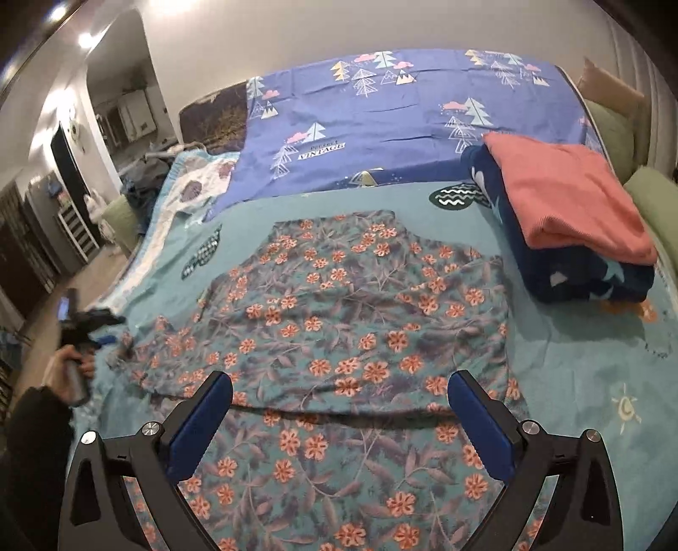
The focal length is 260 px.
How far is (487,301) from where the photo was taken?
0.208 m

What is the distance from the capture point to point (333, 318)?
0.241 m

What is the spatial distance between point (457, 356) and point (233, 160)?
1.086 m

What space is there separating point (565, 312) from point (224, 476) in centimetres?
34.2

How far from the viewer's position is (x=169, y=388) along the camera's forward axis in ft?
0.748

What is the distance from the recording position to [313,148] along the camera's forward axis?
0.763 m

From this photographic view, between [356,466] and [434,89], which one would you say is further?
[434,89]

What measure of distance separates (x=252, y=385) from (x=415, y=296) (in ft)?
0.544

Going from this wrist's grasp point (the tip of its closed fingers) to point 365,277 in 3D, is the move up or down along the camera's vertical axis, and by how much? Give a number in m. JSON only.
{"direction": "up", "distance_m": 0.058}

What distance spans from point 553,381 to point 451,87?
98.4 centimetres

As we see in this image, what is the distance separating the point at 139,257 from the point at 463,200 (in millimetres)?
1042

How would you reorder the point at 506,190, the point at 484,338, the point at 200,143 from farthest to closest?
1. the point at 200,143
2. the point at 506,190
3. the point at 484,338

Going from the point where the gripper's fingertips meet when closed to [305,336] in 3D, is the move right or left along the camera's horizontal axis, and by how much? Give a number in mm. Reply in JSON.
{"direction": "left", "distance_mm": 32}

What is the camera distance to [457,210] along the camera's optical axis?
347 mm

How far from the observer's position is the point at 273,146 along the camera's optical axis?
33.96 inches

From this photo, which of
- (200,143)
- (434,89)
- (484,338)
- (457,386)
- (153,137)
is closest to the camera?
(457,386)

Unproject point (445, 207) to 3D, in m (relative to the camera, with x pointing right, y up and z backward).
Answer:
(0.157, 0.136, -0.358)

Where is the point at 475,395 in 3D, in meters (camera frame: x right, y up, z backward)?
(0.050, -0.036, -0.084)

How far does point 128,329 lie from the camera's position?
1.556 ft

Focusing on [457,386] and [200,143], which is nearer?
[457,386]

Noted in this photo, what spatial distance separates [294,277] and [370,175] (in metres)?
0.420

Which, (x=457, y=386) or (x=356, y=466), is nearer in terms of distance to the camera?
(x=457, y=386)

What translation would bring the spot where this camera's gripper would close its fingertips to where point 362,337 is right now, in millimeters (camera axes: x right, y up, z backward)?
(17, 3, -91)

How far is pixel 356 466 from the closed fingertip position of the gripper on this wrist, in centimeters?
7.7

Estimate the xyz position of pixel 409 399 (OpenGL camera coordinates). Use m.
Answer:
(0.048, -0.071, -0.170)

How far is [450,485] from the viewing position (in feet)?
0.405

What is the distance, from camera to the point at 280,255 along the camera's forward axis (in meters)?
0.337
